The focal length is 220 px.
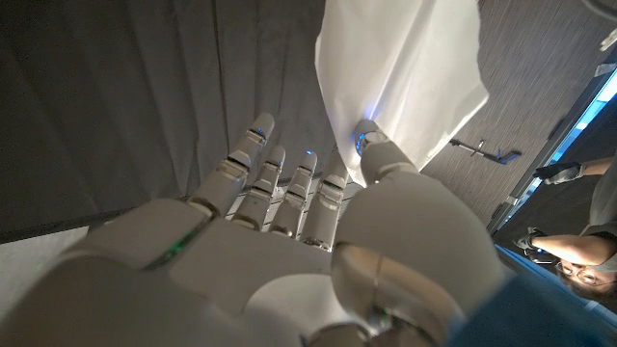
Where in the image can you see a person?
(569, 270)

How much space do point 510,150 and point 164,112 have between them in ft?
7.20

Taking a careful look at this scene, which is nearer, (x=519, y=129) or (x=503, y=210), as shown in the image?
(x=519, y=129)

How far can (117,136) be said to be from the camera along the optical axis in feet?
1.79

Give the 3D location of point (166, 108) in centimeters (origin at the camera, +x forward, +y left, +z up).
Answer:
(57.0, 38.5, 17.8)

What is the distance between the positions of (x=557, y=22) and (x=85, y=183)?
239.9 centimetres

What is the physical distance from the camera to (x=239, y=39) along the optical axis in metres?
0.58

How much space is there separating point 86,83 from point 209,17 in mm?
304

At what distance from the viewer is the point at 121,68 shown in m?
0.49

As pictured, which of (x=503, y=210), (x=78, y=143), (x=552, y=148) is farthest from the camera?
(x=503, y=210)

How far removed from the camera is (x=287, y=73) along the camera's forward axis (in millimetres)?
685

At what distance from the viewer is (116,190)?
1.985ft

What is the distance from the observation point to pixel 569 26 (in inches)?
51.65

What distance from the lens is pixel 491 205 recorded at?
1819 millimetres

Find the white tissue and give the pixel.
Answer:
(400, 78)

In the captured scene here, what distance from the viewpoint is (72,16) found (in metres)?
0.42

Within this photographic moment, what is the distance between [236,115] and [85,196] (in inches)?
17.47

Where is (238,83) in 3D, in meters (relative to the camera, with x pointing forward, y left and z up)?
(0.628, 0.214, 0.264)
